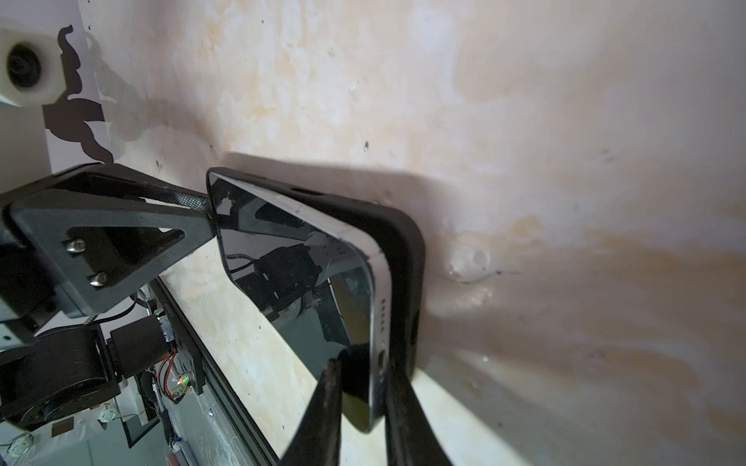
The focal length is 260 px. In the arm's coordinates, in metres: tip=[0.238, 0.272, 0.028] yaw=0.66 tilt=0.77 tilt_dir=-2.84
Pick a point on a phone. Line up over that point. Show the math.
Phone: at (307, 264)
Spot straight below the gripper: (387, 345)
Gap right in the picture ≈ -0.020 m
Gap up in the picture ≈ 0.035 m
Picture right, in the arm's axes = (cos(yaw), sin(yaw)) = (cos(0.66), sin(0.66)) = (0.790, 0.613)
Picture up, in the arm's axes = (-sin(yaw), cos(yaw)) = (-0.613, 0.790)
Move = gap right × picture right + gap up × picture up = -0.020 × (0.790, 0.613) + 0.035 × (-0.613, 0.790) = (-0.037, 0.015) m
Goal = tip + move = (0.238, 0.272) + (-0.037, 0.015) = (0.201, 0.287) m
Distance to move = √((-0.037)² + 0.015²) = 0.040 m
Lined up before the move (within 0.02 m)? 0.040 ≥ 0.02, so no
